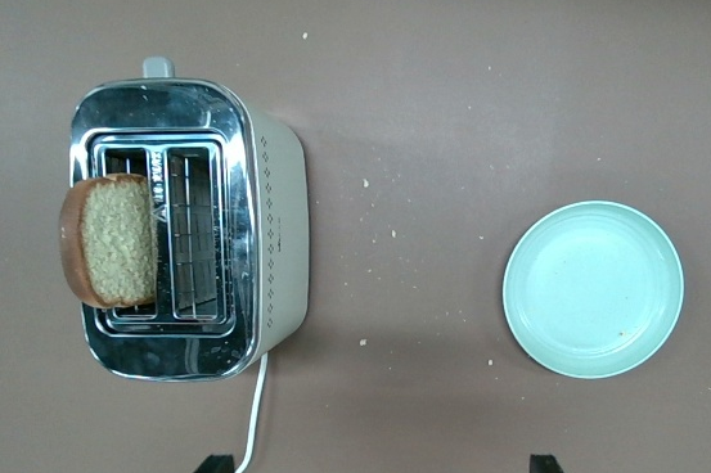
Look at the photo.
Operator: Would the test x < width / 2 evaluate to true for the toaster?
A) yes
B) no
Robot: A
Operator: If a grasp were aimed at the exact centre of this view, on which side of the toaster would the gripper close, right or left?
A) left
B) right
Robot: B
